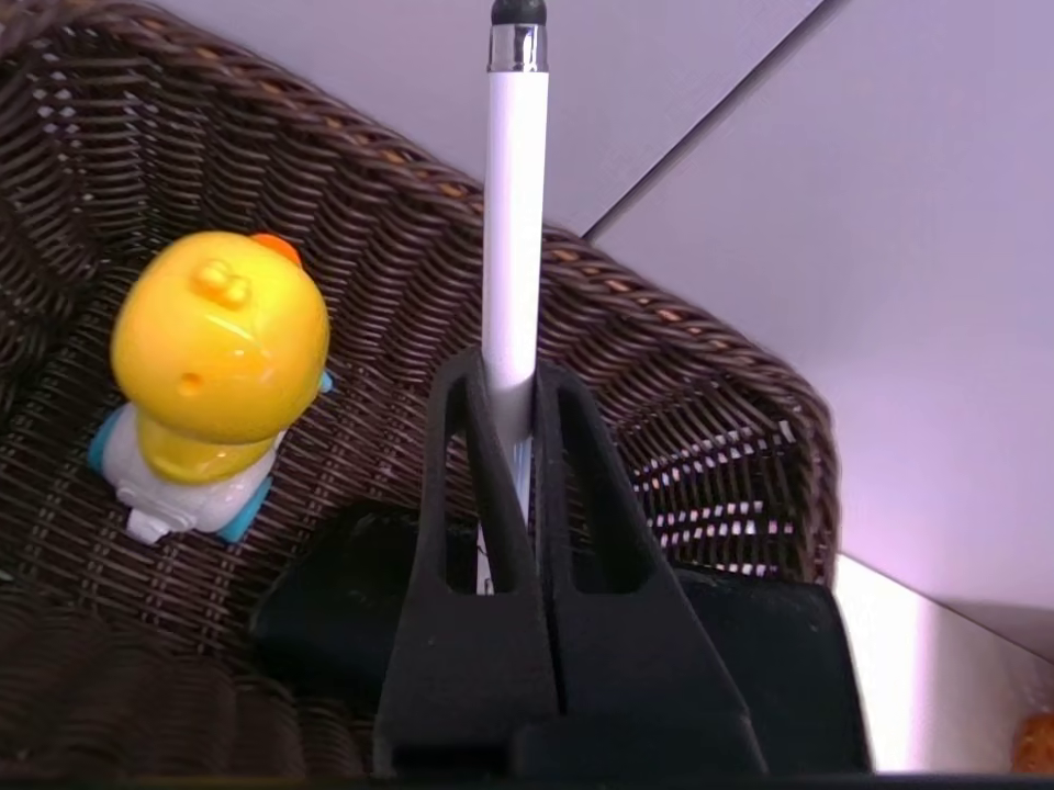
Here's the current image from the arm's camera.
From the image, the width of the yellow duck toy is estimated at 44 mm.
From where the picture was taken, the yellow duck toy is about 151 mm away.
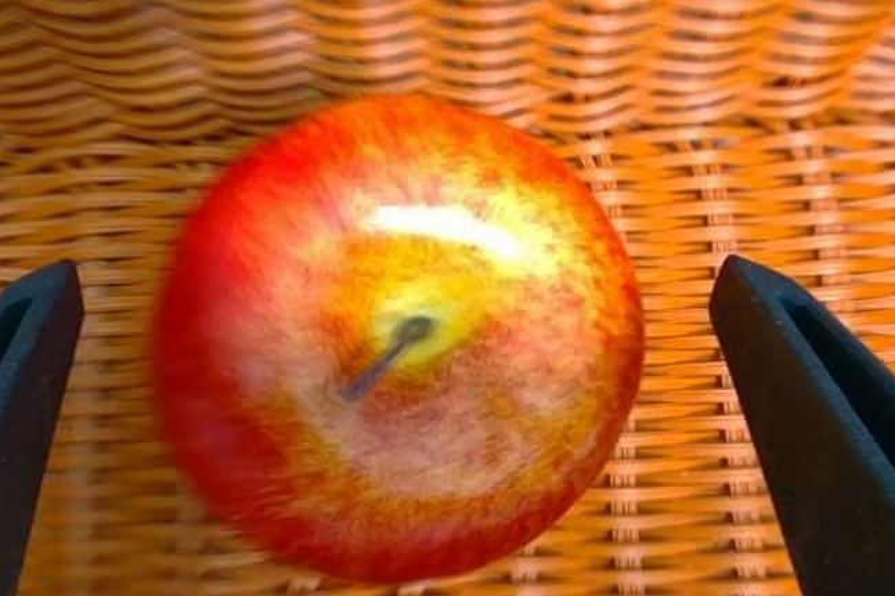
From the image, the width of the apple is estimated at 70 mm.
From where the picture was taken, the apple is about 126 mm away.
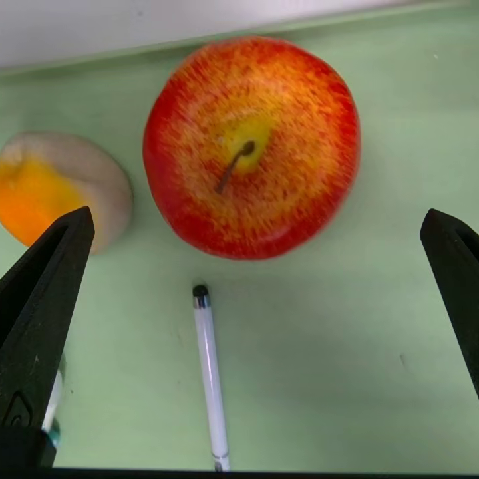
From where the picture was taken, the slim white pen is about 211 mm away.
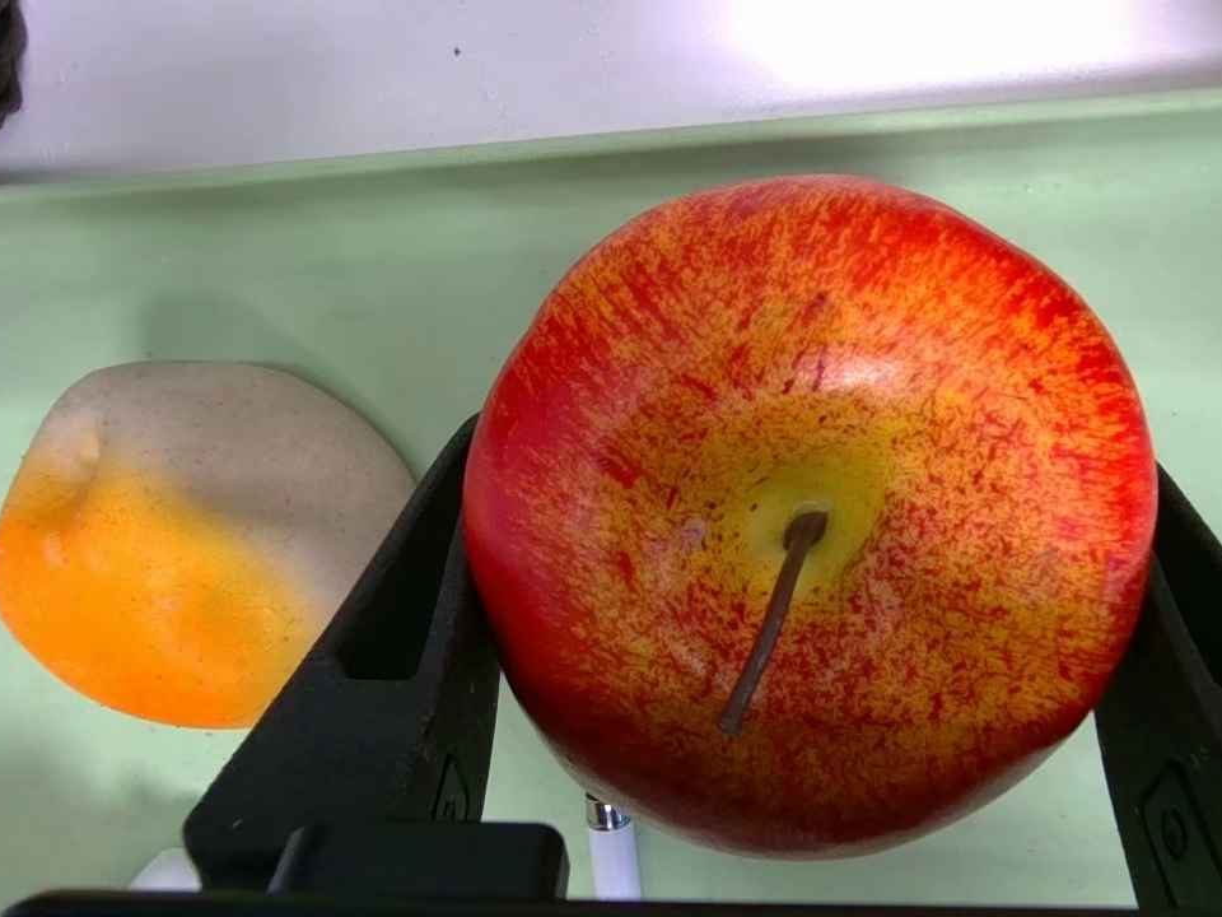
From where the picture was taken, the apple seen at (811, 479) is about 73 mm away.
